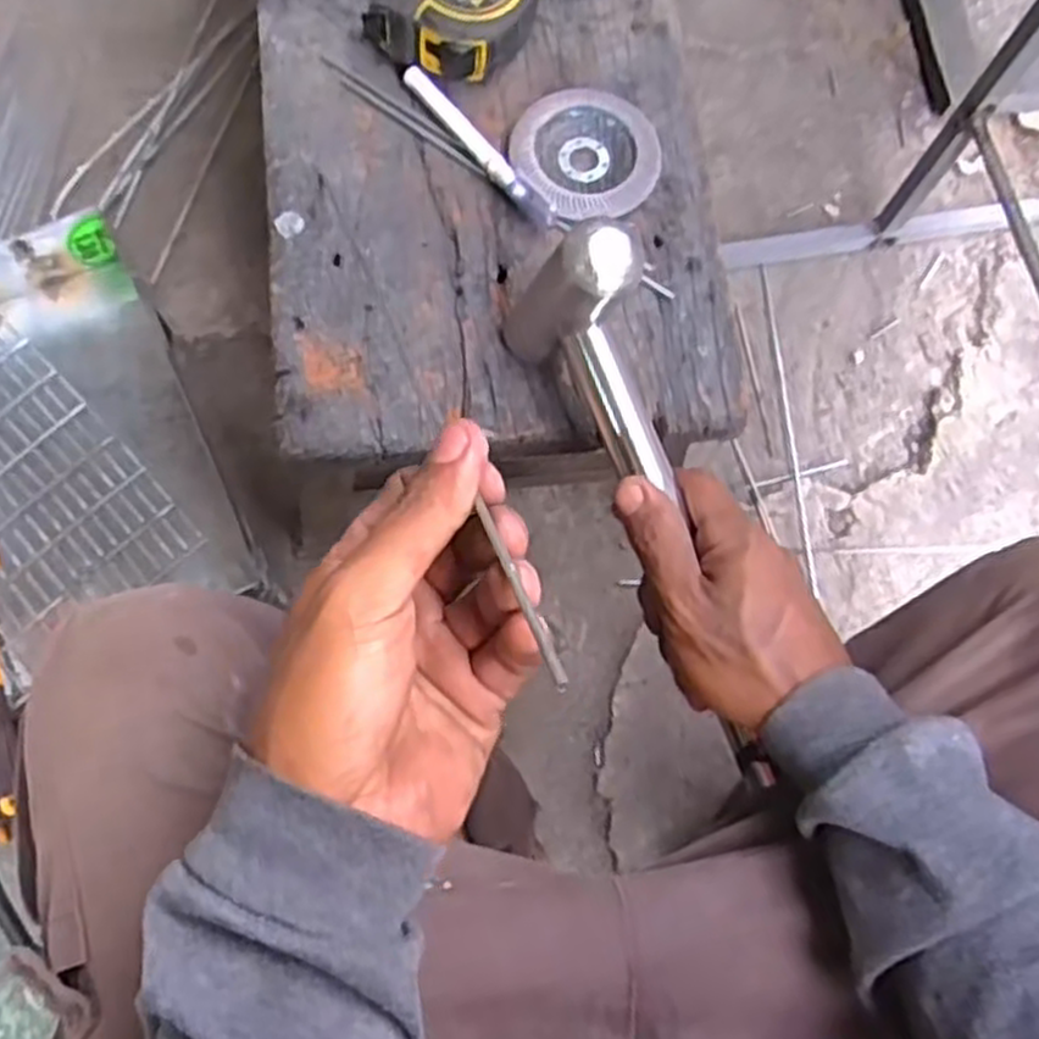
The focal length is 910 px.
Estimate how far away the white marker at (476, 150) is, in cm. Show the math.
Opposite edges: (404, 68), (550, 226)
True span across the line of sight ≈ 11.8 cm
Span in pixels = √((550 − 404)² + (226 − 68)²) = 215 px
Depth = focal length × true span / span in pixels = 910 × 11.8 / 215 = 49.9 cm
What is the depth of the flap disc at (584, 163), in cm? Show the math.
Opposite edges: (506, 153), (661, 153)
True span across the line of sight ≈ 8.6 cm
Span in pixels = 661 − 506 = 155 px
Depth = focal length × true span / span in pixels = 910 × 8.6 / 155 = 50.5 cm
